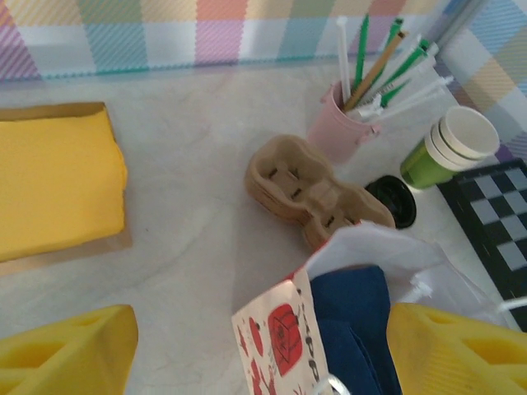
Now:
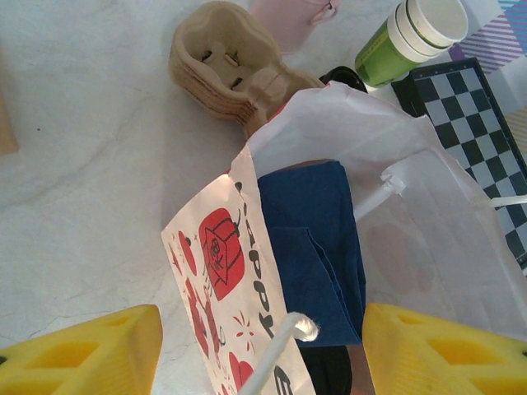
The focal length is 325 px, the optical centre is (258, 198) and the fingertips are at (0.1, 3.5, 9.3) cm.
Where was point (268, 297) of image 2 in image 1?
[318, 372]
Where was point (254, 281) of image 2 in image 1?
[308, 360]
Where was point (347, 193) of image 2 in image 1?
[386, 293]
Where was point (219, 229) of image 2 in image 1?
[284, 319]
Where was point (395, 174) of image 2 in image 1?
[421, 280]
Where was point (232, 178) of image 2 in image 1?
[294, 284]
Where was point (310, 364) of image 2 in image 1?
out of view
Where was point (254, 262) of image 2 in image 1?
[309, 346]
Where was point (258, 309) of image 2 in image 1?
[312, 381]
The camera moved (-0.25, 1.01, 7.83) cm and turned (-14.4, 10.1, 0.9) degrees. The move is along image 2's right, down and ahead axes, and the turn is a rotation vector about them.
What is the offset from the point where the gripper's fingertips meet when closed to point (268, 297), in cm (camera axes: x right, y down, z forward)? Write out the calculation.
Same point in image 1: (318, 372)
Lens distortion: small, but the parallax is too slight for a reliable depth
Depth ≈ 13.0 cm
Right of the camera = (x - centre x) × depth / focal length = (268 - 258) × 13.0 / 325 = 0.4 cm
Down from the camera = (y - centre y) × depth / focal length = (297 - 198) × 13.0 / 325 = 4.0 cm
Offset = (right, down, depth) - fingertips = (0.4, 4.0, 13.0) - (0.1, 3.5, 9.3) = (0.3, 0.5, 3.7) cm
Between the fingers? no
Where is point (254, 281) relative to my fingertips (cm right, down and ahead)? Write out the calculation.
Same point in image 1: (308, 360)
Lens distortion: small, but the parallax is too slight for a reliable depth
Depth ≈ 14.1 cm
Right of the camera = (x - centre x) × depth / focal length = (254 - 258) × 14.1 / 325 = -0.2 cm
Down from the camera = (y - centre y) × depth / focal length = (281 - 198) × 14.1 / 325 = 3.6 cm
Offset = (right, down, depth) - fingertips = (-0.2, 3.6, 14.1) - (0.1, 3.5, 9.3) = (-0.3, 0.1, 4.8) cm
Between the fingers? no
